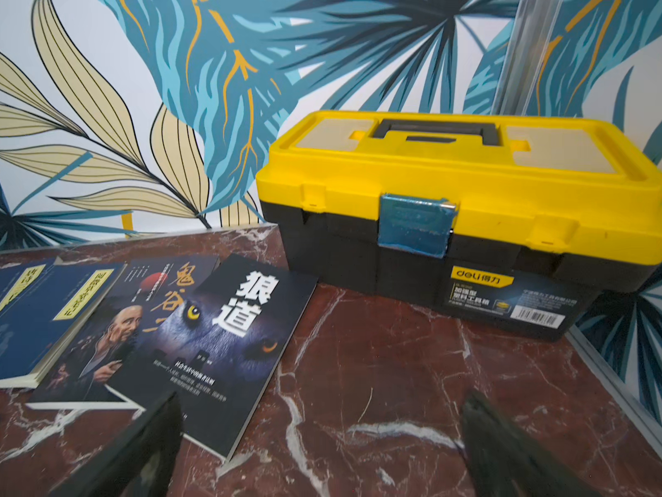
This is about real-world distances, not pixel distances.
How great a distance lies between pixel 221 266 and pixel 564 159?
40.6 centimetres

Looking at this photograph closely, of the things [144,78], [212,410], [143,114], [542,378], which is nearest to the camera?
[212,410]

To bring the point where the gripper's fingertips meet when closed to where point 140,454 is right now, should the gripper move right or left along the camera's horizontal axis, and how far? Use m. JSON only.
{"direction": "left", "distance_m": 0.047}

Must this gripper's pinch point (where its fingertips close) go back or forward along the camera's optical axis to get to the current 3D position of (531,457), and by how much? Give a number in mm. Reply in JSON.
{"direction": "back", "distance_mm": 28}

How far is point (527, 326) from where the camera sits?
0.310 metres

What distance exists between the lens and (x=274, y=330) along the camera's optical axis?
33.1 centimetres

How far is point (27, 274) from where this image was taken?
0.433 m

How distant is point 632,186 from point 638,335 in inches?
7.89

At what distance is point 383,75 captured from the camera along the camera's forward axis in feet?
1.393

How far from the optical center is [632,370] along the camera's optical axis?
324mm

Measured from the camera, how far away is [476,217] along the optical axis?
24.5 cm

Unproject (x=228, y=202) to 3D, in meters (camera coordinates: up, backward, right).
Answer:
(0.081, -0.520, -0.196)

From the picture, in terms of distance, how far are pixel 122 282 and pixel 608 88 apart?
0.655m

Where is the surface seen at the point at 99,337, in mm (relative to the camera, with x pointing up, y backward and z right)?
(-103, -335, -289)

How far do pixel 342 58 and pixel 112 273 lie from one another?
0.463 metres

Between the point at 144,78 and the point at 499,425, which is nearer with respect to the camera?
the point at 499,425

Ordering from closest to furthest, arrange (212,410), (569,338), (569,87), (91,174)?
(212,410) → (569,338) → (569,87) → (91,174)

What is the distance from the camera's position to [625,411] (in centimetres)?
27.4

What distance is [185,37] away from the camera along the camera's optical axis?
0.373 m

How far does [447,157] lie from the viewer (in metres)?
0.263

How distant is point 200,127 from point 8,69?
259mm

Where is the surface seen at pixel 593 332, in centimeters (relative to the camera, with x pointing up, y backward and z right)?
(-9.8, -36.4, 32.7)

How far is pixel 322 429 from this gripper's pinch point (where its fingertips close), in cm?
20.4

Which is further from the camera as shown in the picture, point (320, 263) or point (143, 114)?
point (143, 114)

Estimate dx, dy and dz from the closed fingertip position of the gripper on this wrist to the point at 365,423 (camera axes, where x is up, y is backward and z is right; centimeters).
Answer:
(-10.6, -17.4, 3.6)

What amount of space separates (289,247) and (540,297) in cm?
27.9
